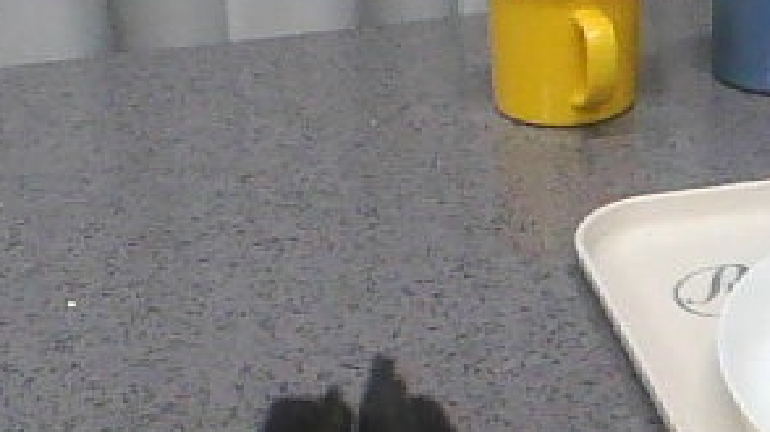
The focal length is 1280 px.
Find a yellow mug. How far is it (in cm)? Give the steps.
Location: (564, 1)
Edge pixels: (491, 32), (640, 32)
Span in the image = 640 − 491 = 149 px
Physical span ≈ 6.6 cm
Distance = focal length × physical span ÷ span in the image = 1280 × 6.6 ÷ 149 = 56.7 cm
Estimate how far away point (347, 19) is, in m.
0.738
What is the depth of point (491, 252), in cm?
48.6
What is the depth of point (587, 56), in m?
0.553
